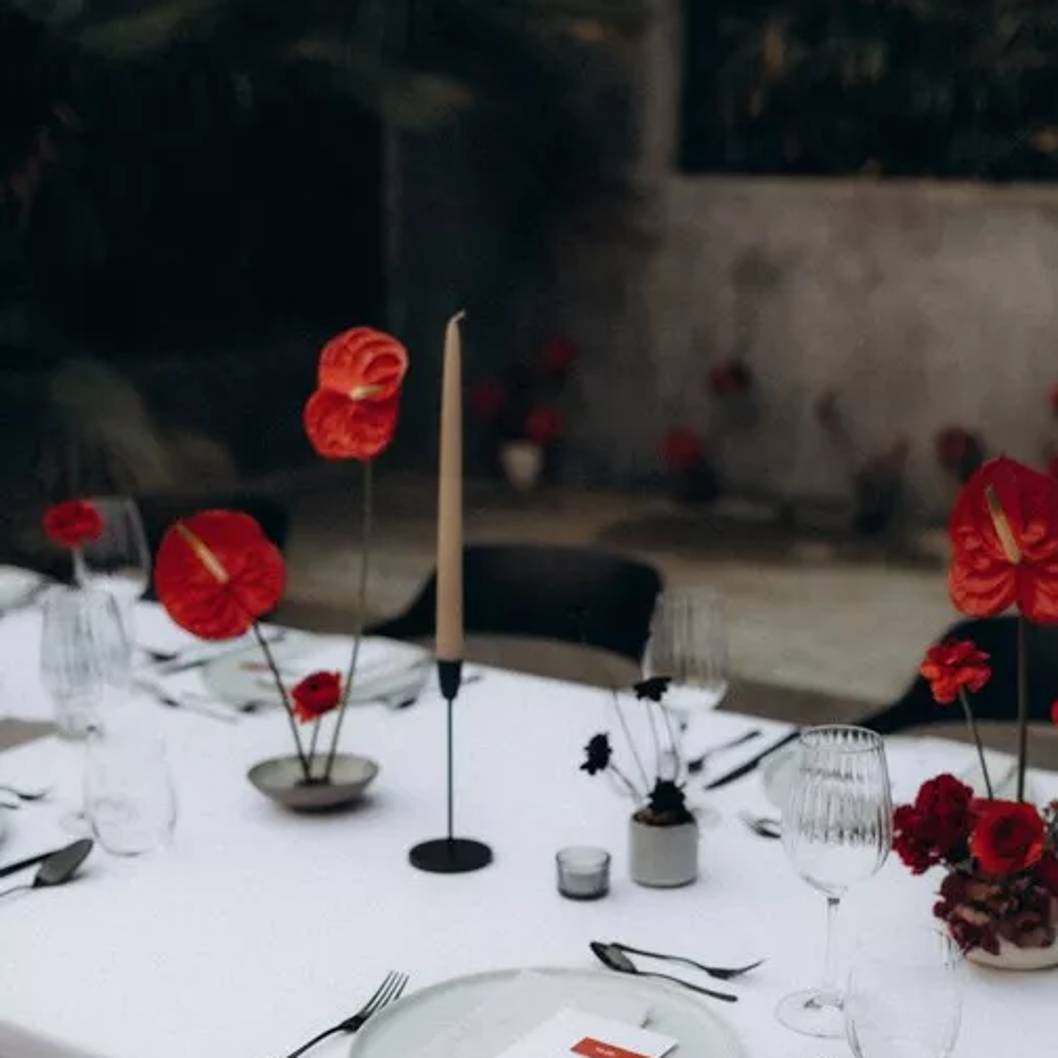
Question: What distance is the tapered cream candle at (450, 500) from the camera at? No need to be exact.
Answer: 206cm

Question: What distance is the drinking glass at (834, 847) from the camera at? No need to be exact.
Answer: 191cm

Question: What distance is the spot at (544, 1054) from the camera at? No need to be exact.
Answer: 183cm

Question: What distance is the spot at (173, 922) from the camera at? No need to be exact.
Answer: 206cm

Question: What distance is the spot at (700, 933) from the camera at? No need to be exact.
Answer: 204cm

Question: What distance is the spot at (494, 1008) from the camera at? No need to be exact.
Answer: 189cm

